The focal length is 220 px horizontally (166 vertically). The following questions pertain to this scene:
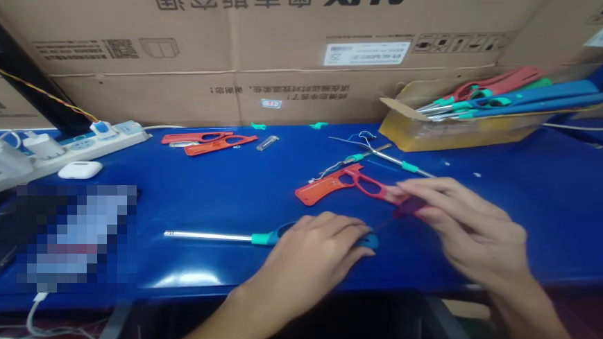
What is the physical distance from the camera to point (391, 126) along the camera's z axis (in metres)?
0.492

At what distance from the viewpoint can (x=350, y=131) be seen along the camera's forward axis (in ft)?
1.723

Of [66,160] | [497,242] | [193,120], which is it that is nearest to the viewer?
[497,242]

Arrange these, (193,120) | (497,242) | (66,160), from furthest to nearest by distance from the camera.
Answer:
(193,120)
(66,160)
(497,242)

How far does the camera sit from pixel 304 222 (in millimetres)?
293

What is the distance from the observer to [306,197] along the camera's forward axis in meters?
0.365

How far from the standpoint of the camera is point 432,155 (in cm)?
50.4

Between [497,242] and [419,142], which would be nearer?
[497,242]

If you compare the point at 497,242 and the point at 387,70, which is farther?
the point at 387,70

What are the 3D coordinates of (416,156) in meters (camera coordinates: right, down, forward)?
(0.228, -0.042, 0.495)

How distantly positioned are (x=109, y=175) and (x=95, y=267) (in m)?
0.178

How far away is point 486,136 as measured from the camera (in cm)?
47.3

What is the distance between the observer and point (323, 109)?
1.626ft

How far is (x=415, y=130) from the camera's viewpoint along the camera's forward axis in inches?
17.47

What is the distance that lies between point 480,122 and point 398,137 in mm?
132

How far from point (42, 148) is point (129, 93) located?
19.6 cm

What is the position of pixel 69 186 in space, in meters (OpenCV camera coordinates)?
(-0.383, 0.040, 0.327)

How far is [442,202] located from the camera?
21.1cm

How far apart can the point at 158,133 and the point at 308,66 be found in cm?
37.7

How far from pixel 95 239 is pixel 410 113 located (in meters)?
0.550

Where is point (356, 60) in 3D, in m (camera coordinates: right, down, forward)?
(0.102, -0.265, 0.389)

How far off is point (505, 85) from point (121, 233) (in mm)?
712
